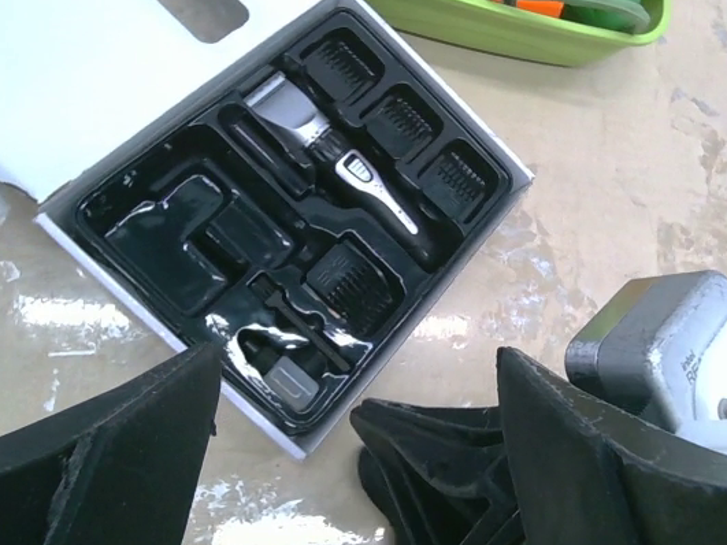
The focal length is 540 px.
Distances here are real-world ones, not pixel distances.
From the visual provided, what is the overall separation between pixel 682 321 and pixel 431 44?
0.436 m

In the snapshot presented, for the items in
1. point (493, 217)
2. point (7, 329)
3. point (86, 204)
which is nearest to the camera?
point (86, 204)

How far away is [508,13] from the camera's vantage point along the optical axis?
1.368ft

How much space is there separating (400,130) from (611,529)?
0.354m

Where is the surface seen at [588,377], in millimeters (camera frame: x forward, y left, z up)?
(118, -50, -23)

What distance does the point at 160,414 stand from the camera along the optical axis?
109mm

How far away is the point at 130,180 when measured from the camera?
33.9 cm

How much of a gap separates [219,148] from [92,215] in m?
0.089

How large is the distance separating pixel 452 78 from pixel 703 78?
1.117 ft

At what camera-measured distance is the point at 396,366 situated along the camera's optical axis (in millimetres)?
409

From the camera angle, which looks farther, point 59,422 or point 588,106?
point 588,106

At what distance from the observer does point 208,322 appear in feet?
1.058

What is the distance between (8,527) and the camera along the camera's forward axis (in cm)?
6.6

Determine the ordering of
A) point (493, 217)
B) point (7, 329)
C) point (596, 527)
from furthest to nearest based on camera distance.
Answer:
point (493, 217) → point (7, 329) → point (596, 527)

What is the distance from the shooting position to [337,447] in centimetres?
38.2

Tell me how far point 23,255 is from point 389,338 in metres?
0.241

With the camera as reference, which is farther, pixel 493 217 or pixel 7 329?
pixel 493 217

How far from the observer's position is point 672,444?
8.0 centimetres

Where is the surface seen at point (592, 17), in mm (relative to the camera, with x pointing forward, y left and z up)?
(453, -200, 224)

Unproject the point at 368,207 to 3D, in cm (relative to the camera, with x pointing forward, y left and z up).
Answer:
(37.7, -0.4, 4.6)

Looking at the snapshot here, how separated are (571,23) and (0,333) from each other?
0.479 metres

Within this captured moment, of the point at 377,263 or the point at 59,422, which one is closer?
the point at 59,422

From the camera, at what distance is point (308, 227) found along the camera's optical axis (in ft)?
1.184
